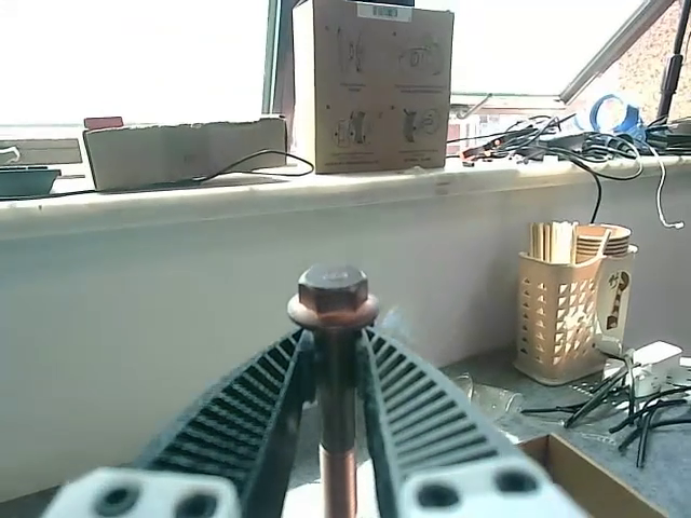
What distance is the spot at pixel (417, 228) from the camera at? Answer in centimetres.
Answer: 60.0 cm
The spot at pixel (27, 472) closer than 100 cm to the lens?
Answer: yes
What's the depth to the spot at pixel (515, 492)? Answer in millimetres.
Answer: 71 mm
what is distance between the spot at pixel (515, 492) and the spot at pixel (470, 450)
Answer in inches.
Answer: 0.4 in
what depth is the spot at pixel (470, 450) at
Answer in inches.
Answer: 3.1 in
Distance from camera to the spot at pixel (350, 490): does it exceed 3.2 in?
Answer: yes
